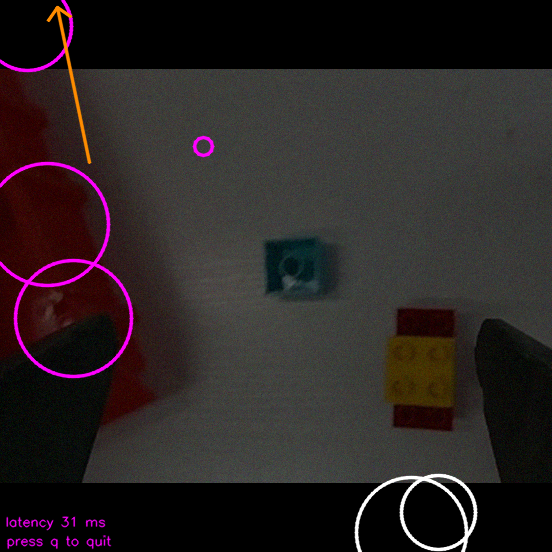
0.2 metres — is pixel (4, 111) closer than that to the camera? No.
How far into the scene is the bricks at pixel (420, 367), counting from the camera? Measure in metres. Around 0.313 metres.
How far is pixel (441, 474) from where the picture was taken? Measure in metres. Around 0.337 metres.
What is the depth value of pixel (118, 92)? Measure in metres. Around 0.422 metres.
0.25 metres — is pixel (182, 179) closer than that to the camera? No.
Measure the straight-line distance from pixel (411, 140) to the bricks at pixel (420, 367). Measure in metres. Around 0.134 metres.
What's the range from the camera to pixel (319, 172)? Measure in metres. Around 0.375 metres.
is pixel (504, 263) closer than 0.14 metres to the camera No.
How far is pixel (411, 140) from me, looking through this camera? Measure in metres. Around 0.361 metres.
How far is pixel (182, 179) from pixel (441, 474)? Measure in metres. Around 0.232 metres.
